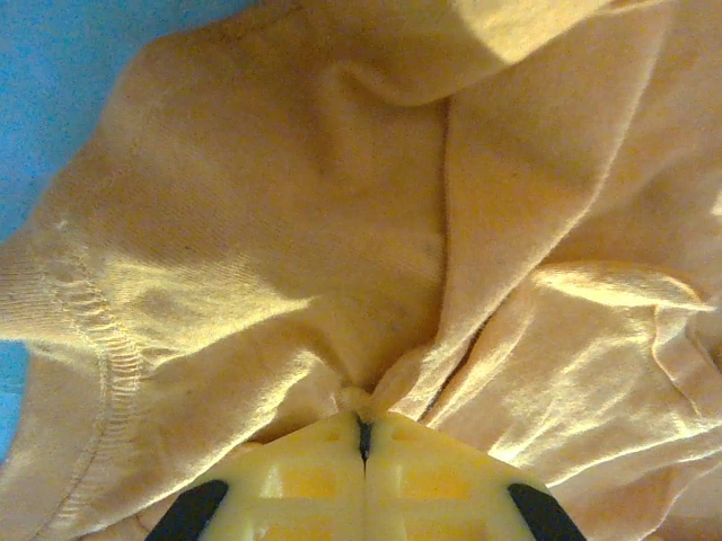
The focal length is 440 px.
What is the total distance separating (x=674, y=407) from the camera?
0.513 feet

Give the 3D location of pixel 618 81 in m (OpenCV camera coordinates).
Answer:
(0.055, -0.040, 0.093)

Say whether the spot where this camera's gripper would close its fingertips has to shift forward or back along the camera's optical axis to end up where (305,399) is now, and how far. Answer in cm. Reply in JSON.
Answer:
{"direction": "forward", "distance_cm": 2.5}

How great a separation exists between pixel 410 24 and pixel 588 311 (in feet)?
0.31

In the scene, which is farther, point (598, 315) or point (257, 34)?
point (598, 315)

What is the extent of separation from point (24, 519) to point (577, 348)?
0.17 meters

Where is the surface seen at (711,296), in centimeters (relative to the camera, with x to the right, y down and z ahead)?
(10.6, 0.8, 13.3)

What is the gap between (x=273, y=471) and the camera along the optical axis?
0.07 m

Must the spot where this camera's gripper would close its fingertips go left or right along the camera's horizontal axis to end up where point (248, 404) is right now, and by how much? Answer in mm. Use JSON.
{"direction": "left", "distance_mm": 30}

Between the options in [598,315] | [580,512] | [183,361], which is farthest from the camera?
[580,512]

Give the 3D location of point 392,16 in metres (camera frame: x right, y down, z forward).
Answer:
(0.006, -0.046, 0.079)

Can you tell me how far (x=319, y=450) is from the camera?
2.90 inches

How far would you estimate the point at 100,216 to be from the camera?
8.7cm

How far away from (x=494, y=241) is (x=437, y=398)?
5.3cm

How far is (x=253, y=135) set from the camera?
0.09 m

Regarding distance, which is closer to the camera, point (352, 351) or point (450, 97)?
point (450, 97)

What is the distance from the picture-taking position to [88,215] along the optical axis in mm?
87

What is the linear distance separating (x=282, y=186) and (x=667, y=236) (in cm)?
10.6

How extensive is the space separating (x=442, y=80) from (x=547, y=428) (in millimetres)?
122

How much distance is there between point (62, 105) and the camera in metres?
0.08

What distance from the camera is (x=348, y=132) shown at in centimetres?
9.2

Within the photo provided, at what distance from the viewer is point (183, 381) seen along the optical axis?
113mm

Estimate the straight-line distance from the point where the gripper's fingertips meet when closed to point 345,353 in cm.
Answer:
2.2

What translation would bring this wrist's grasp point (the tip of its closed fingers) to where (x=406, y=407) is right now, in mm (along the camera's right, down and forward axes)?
(12, 9, 28)

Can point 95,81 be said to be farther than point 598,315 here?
No

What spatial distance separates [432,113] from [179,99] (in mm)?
51

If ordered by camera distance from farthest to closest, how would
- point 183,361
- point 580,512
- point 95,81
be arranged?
point 580,512 → point 183,361 → point 95,81
